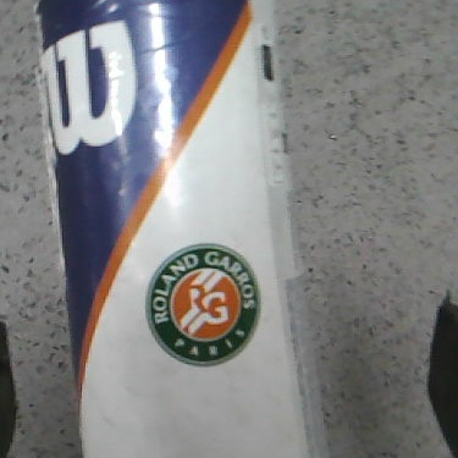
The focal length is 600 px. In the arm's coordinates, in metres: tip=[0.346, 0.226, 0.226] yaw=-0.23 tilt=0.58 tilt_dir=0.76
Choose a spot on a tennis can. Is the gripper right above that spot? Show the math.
Tennis can: pixel (199, 403)
Where the gripper would land: (178, 339)
Gap right in the picture: about 0.006 m
Gap up in the picture: about -0.016 m
Picture right, in the arm's axes = (cos(yaw), sin(yaw)) = (cos(-0.23), sin(-0.23)) = (0.974, -0.228)
Picture up, in the arm's axes = (-sin(yaw), cos(yaw)) = (0.228, 0.974)
Move = gap right * picture right + gap up * picture up = 0.006 * (0.974, -0.228) + (-0.016) * (0.228, 0.974) = (0.002, -0.017) m
Goal = tip + move = (0.346, 0.226) + (0.002, -0.017) = (0.348, 0.209) m
Length of the move = sqrt(0.002^2 + (-0.017)^2) = 0.017 m
Lined up (within 0.02 m)? 0.017 < 0.02, so yes
